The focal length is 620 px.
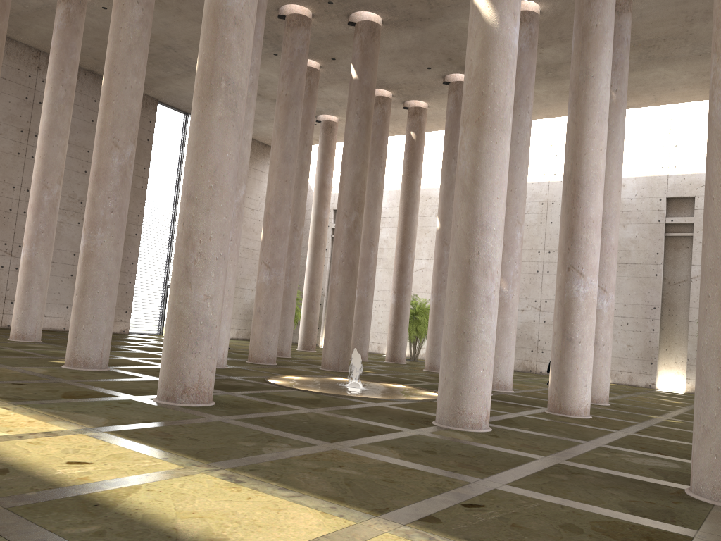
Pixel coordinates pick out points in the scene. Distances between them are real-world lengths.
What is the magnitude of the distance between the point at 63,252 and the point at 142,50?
47.0 ft

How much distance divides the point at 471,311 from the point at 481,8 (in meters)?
4.68

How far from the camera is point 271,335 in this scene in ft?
58.1

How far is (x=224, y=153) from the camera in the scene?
9.24m

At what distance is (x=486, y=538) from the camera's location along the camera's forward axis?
4.31 meters

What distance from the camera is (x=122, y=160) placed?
41.0 feet

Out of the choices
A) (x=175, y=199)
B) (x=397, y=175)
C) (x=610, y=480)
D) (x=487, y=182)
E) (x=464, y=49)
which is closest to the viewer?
(x=610, y=480)

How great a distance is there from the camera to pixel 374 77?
18.5 metres

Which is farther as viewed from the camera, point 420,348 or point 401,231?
point 420,348

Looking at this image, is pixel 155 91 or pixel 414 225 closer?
pixel 414 225

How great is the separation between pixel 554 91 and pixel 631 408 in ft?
41.9

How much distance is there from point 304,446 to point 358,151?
1252cm

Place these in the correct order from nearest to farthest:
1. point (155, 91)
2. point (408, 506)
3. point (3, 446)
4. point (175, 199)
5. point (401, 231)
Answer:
point (408, 506)
point (3, 446)
point (401, 231)
point (155, 91)
point (175, 199)

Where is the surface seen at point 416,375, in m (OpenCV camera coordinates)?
(1.69, 3.17, 18.80)

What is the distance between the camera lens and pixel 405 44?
2020cm

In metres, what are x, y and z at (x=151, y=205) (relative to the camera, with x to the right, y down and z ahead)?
(-9.45, -2.94, 28.16)

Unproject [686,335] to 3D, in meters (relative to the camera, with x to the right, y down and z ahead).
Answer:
(12.20, 2.43, 23.34)

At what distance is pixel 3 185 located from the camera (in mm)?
22678

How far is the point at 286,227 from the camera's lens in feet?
59.3

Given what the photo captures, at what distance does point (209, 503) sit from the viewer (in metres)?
4.51

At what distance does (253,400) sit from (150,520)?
6.09 m

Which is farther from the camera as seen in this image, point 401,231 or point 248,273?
point 248,273

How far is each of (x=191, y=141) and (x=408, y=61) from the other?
13951mm
